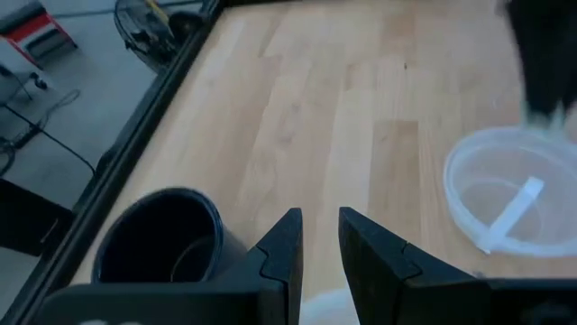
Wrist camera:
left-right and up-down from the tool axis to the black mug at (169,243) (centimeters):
left by 13; down by 11
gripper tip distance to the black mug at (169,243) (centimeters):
21
